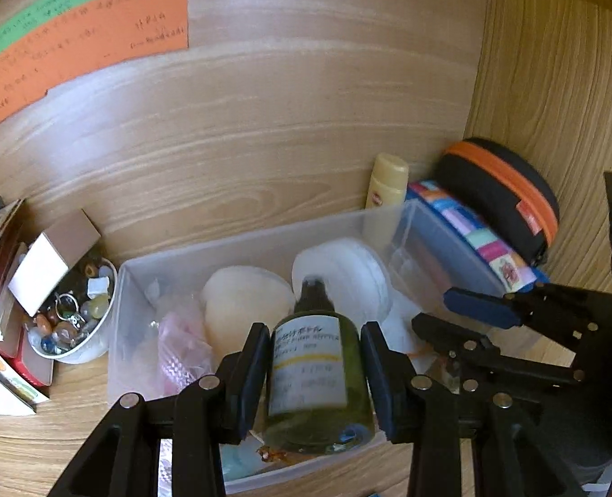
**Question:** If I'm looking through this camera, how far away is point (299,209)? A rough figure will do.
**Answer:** about 11 inches

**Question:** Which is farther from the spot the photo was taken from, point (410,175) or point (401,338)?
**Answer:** point (410,175)

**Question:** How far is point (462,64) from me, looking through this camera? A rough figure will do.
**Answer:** about 9 inches

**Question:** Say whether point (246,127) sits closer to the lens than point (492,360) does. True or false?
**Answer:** false

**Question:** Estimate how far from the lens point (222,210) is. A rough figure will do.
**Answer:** about 10 inches

